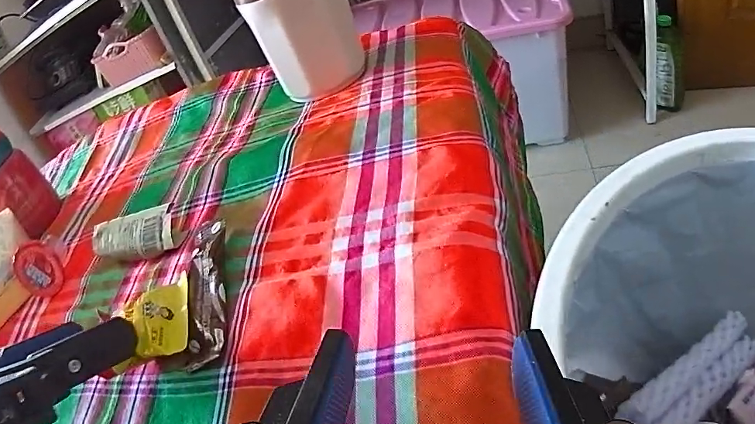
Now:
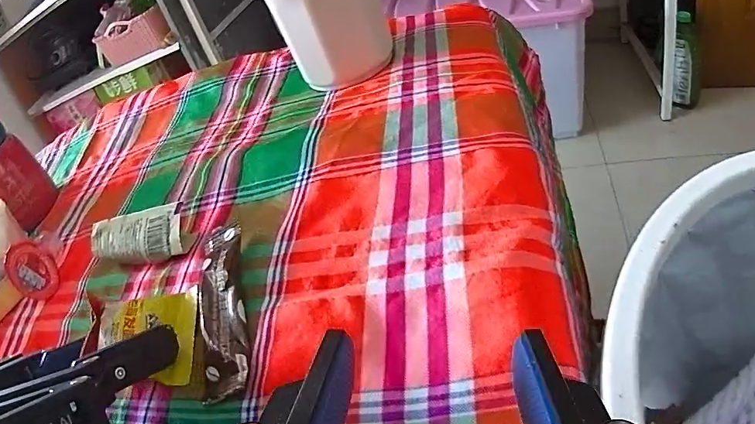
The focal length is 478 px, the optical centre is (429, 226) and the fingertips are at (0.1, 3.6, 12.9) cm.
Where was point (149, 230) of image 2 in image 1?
[144, 229]
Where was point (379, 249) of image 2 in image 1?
[341, 236]
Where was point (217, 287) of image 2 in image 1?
[203, 272]
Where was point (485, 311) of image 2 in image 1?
[427, 282]
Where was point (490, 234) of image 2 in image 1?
[437, 219]
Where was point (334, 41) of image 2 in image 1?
[309, 57]
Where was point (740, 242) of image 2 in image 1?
[683, 222]
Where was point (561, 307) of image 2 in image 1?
[498, 279]
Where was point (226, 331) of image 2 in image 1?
[208, 309]
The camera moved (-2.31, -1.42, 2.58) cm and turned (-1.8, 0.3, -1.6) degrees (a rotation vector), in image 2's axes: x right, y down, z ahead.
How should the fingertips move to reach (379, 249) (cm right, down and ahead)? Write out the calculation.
Match in image 1: (341, 236)
Lens distortion: small
Without the rotation = (341, 236) rotated by (1.8, -0.3, 1.6) degrees = (338, 218)
Parallax in x = 338 − 379 = -41 px
Pixels from centre = 338 − 429 = -91 px
Depth = (focal length × move right − pixels from centre × move ahead) / parallax = (478 × (-2.31) − (-91) × 2.58) / (-41) = (-1104.18 − (-234.78)) / (-41) = -869.4 / (-41) = 21.2 cm
Right of the camera = (x − centre x) × depth / focal length = (379 − 429) × 21.2 / 478 = -2.2 cm
Down from the camera = (y − centre y) × depth / focal length = (249 − 226) × 21.2 / 478 = 1.0 cm
Offset = (right, down, depth) − fingertips = (-2.2, 1.0, 21.2) − (0.1, 3.6, 12.9) = (-2.3, -2.6, 8.3) cm
Is that point where the fingertips would close? no
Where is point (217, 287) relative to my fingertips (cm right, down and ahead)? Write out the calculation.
Match in image 1: (203, 272)
Lens distortion: noticeable, but triangulation still works here
Without the rotation = (203, 272) rotated by (1.8, -0.3, 1.6) degrees = (199, 251)
Parallax in y = 251 − 287 = -36 px
Pixels from centre = 251 − 226 = 25 px
Depth = (focal length × move down − pixels from centre × move ahead) / parallax = (478 × (-1.42) − 25 × 2.58) / (-36) = (-678.76 − 64.5) / (-36) = -743.26 / (-36) = 20.6 cm
Right of the camera ≈ -9.9 cm
Down from the camera ≈ 2.9 cm
Offset = (right, down, depth) − fingertips = (-9.9, 2.9, 20.6) − (0.1, 3.6, 12.9) = (-10.0, -0.7, 7.7) cm
Is that point where the fingertips would close? no
